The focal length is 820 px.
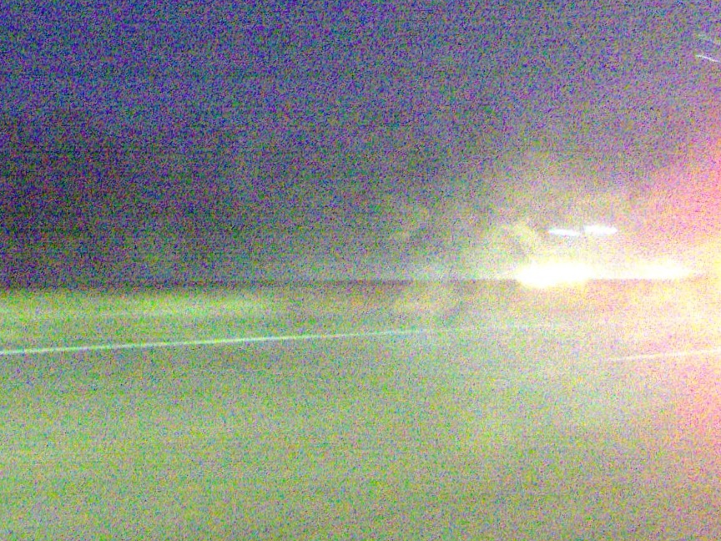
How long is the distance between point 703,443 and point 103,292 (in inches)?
339

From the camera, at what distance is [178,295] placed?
13279 mm

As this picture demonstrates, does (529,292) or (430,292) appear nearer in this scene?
(430,292)

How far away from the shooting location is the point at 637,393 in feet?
30.1

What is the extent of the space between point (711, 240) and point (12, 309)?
15.3 meters

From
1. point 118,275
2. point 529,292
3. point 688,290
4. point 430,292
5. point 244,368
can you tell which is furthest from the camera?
point 688,290

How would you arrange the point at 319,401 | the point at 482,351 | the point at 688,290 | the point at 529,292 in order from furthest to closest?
the point at 688,290, the point at 529,292, the point at 482,351, the point at 319,401

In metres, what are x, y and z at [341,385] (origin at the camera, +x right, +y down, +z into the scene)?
(-0.22, 1.17, 8.81)

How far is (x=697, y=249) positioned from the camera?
19.9 meters

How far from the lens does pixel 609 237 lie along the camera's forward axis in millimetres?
43442

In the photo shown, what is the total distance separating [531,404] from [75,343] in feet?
20.6

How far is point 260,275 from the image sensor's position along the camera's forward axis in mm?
14545

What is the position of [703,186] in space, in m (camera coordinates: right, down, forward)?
(10.17, -2.46, 26.66)

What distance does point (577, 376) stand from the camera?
392 inches

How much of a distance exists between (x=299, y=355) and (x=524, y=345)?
3.73 metres

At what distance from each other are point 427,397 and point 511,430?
137 centimetres

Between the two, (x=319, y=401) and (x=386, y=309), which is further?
(x=386, y=309)

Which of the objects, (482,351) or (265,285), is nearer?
(482,351)

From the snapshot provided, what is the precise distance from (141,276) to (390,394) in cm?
894

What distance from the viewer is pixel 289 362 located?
10.1 meters

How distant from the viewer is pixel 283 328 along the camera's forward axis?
45.6 feet

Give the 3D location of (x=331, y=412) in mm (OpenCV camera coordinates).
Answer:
(-278, 1209, 7330)

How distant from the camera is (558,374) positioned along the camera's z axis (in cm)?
1007
